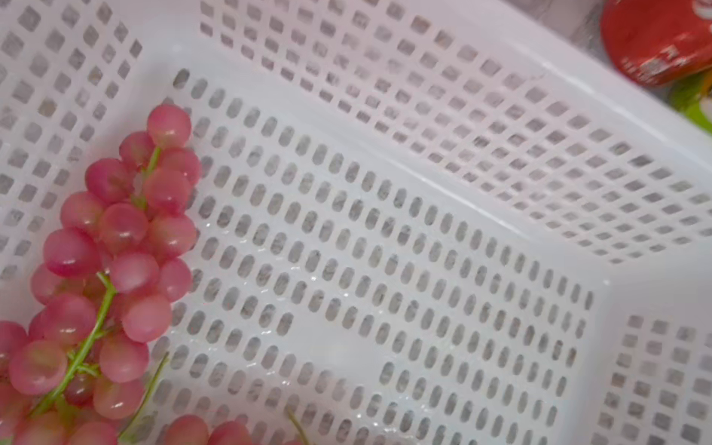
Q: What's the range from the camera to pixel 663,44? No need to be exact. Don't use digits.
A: twenty-six centimetres
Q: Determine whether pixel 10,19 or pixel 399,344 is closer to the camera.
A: pixel 10,19
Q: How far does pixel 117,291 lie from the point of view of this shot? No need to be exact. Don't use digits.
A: twenty-one centimetres
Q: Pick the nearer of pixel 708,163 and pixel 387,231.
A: pixel 708,163
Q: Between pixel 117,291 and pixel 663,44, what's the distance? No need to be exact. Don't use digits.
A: twenty-nine centimetres
